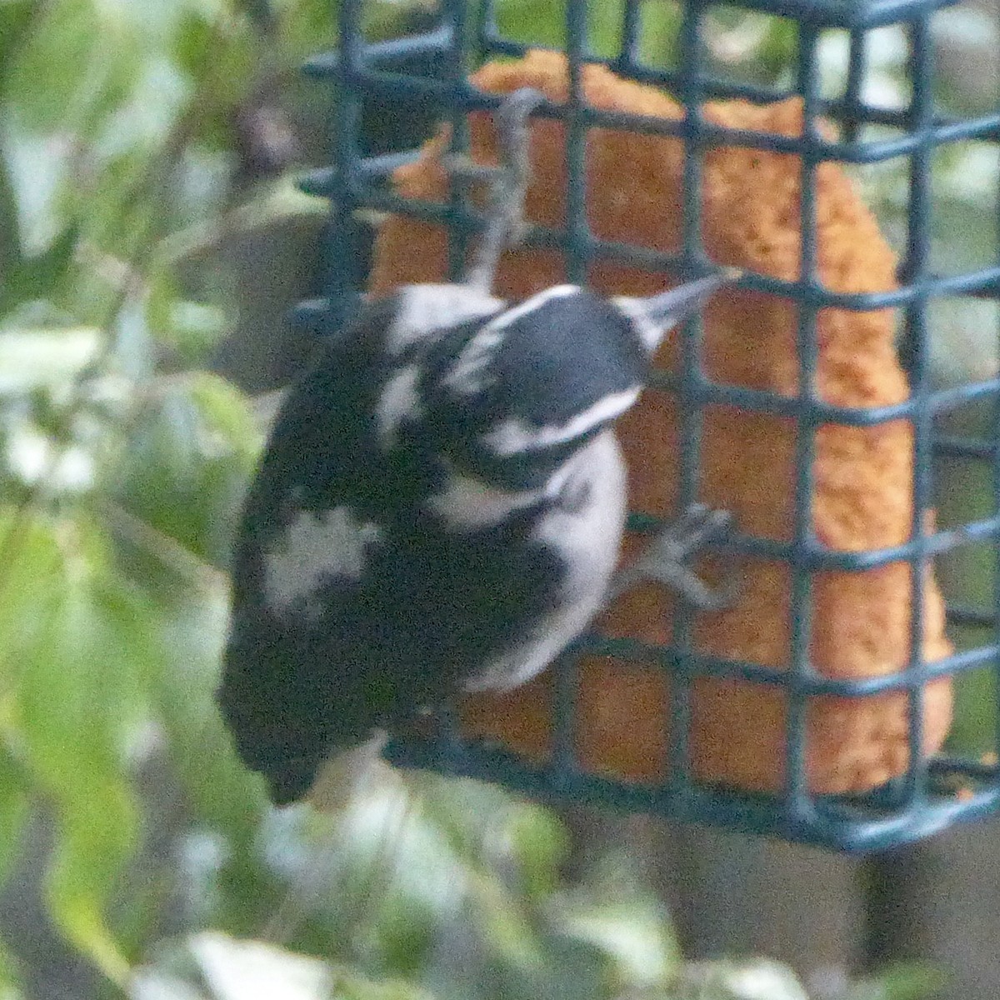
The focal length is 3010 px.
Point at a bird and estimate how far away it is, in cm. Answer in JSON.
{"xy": [442, 503], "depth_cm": 51.9}
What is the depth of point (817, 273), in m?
0.512
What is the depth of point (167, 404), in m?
0.569
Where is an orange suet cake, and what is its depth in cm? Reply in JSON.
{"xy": [726, 442], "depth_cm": 53.3}
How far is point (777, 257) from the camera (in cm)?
51.8
